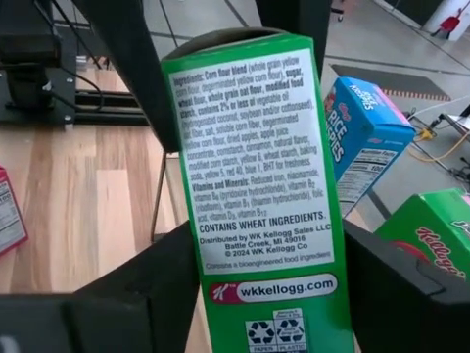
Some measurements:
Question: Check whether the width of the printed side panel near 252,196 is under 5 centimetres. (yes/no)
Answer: Yes.

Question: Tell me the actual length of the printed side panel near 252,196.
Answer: Roughly 56 millimetres.

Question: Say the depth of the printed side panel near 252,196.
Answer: Roughly 84 millimetres.

